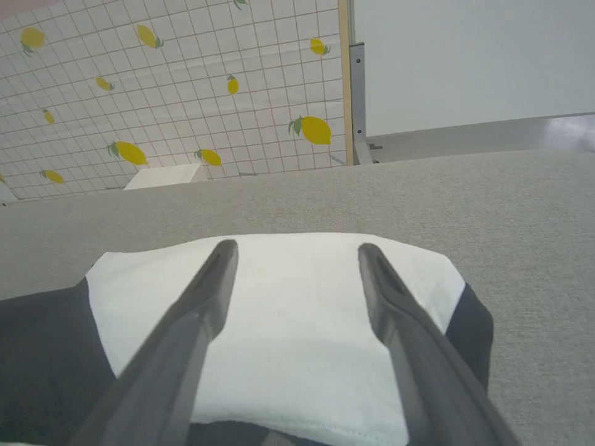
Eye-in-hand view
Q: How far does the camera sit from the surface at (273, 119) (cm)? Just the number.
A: 79.0
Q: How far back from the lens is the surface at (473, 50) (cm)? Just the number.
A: 80.9
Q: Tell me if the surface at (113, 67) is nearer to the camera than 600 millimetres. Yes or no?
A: no
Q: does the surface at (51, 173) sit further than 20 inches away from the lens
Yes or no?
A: yes
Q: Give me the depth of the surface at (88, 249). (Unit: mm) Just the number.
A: 323
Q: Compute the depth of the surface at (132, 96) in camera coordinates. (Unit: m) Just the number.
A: 0.773
